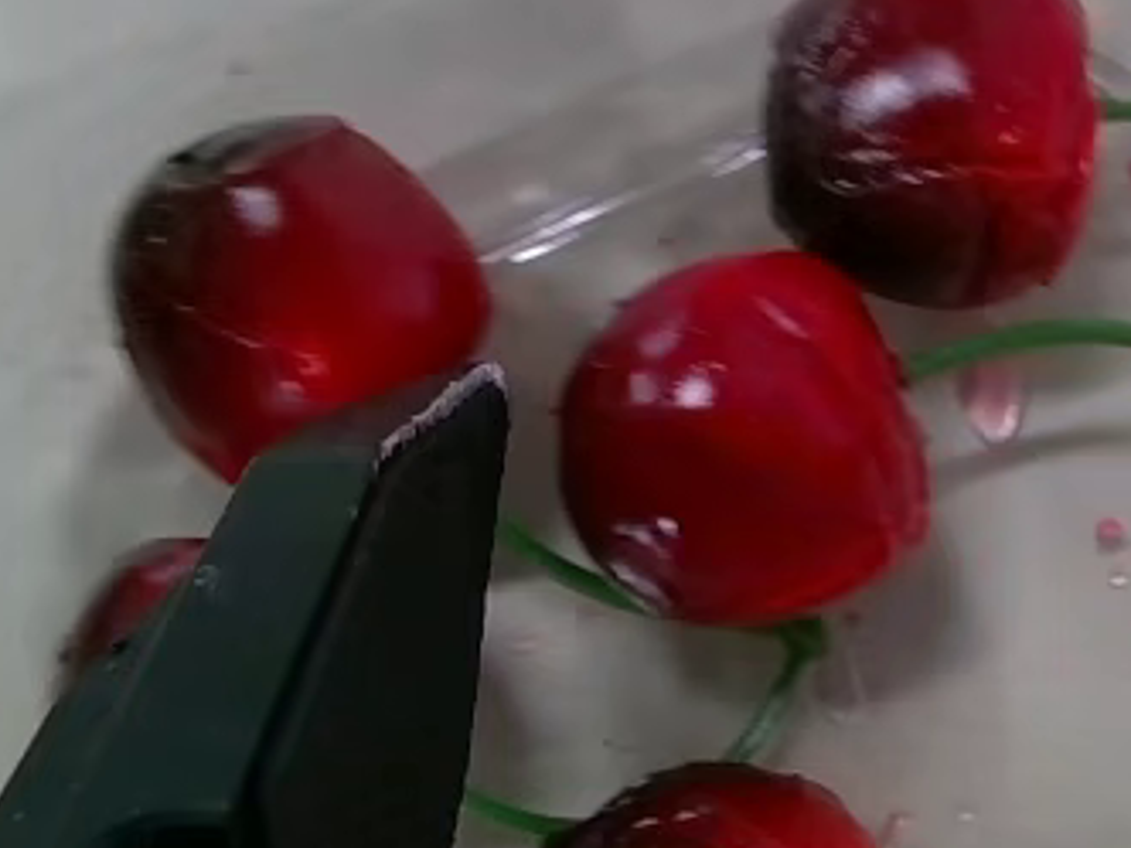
1. Planning a pinch grasp: is the cherries located at (730, 437) narrower than the 6.8 centimeters finger gap? Yes or no?
yes
